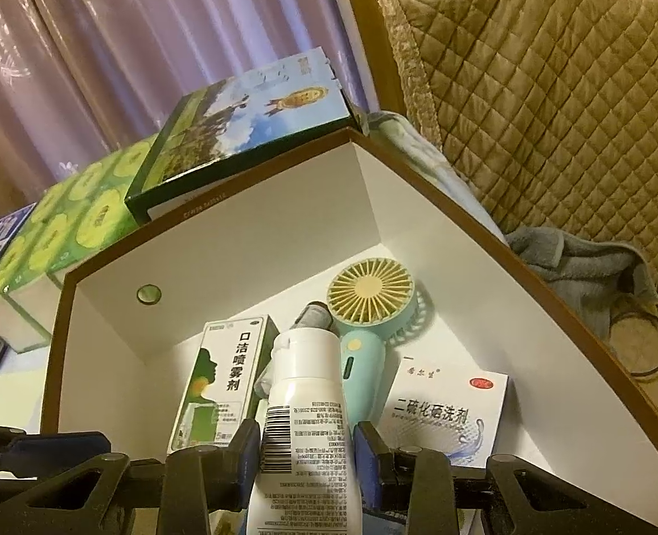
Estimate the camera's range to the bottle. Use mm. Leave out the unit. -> 128
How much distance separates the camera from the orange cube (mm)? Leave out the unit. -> Not in the image
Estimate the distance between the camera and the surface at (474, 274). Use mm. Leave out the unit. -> 214
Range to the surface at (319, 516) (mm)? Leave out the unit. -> 109
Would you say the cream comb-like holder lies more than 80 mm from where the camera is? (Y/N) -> Cream comb-like holder not found
